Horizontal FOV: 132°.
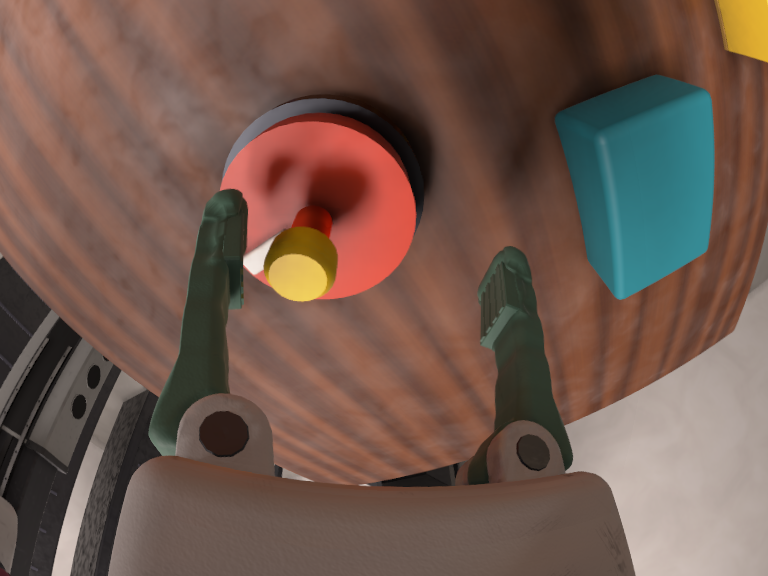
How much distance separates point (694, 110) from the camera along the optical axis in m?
0.099

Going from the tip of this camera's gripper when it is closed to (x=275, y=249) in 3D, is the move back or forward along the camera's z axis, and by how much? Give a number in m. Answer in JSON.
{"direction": "back", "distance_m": 0.020}

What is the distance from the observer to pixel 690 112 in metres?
0.100

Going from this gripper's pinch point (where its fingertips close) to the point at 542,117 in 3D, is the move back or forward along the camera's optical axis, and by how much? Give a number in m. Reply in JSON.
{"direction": "forward", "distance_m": 0.022}

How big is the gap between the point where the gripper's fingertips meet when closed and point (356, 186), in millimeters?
29

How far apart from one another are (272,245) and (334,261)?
0.079 ft

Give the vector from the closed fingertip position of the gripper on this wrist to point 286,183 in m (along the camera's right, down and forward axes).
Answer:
(-0.039, -0.029, 0.005)

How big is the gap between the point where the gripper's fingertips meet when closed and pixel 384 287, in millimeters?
98

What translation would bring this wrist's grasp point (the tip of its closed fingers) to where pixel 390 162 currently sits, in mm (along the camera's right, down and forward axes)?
(7, -36, 1)

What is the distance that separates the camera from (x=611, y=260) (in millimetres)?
167

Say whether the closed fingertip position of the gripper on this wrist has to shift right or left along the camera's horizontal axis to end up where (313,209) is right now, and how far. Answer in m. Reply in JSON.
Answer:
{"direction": "left", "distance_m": 0.027}

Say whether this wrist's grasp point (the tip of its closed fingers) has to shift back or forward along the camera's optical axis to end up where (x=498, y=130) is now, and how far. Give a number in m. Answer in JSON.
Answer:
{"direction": "forward", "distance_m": 0.028}

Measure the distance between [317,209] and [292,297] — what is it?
1.73 inches

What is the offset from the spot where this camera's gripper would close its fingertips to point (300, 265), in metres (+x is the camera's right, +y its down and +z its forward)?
(-0.025, 0.010, -0.019)

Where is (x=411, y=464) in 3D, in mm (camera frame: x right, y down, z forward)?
(41, 263, 451)

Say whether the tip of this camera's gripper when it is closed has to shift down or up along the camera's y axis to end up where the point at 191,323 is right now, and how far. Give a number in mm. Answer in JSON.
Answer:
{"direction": "down", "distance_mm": 26}

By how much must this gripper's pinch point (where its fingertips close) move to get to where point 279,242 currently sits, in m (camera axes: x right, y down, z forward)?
(-0.033, 0.001, -0.019)

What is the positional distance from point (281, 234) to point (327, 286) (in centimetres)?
2.6

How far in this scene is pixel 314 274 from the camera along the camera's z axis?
0.389 ft

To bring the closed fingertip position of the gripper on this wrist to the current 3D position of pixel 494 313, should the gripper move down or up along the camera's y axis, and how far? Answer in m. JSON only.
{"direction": "down", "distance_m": 0.027}
